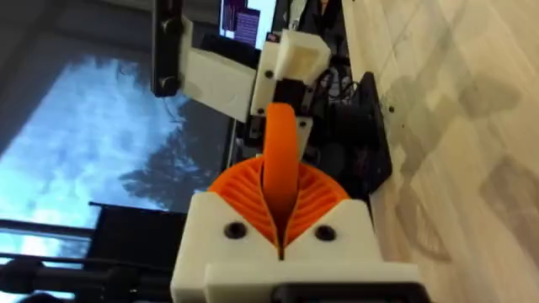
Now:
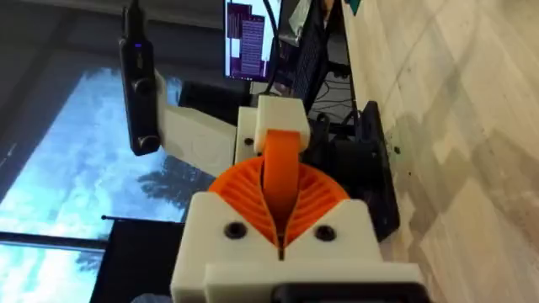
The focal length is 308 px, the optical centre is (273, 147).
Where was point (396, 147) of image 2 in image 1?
[390, 107]
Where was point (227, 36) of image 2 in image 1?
[222, 27]
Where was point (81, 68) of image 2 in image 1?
[68, 55]
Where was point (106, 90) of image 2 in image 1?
[91, 80]
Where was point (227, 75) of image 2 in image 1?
hidden
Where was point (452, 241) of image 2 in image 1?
[440, 172]
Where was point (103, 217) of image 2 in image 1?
[89, 203]
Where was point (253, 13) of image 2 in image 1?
[249, 6]
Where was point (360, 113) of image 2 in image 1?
[356, 84]
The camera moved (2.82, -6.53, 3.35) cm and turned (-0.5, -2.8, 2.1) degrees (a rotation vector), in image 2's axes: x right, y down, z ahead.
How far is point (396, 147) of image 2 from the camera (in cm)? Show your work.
Same point in image 1: (390, 107)
Lens distortion: small
With the camera's turn undone = (390, 107) rotated by (0.5, 2.8, -2.1) degrees = (406, 99)
Parallax in y = 99 - 147 = -48 px
Pixels from centre = 99 - 147 = -48 px
Depth = (focal length * move down - pixels from centre * move ahead) / parallax = (308 * (-6.53) - (-48) * 3.35) / (-48) = (-2011.24 - (-160.8)) / (-48) = -1850.44 / (-48) = 38.6 cm
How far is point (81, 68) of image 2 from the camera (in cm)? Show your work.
Same point in image 1: (68, 55)
Lens distortion: small
With the camera's turn undone = (68, 55) rotated by (0.5, 2.8, -2.1) degrees = (85, 62)
Parallax in y = 62 - 68 = -6 px, too small to triangulate
Depth by eye ~ 261.2 cm
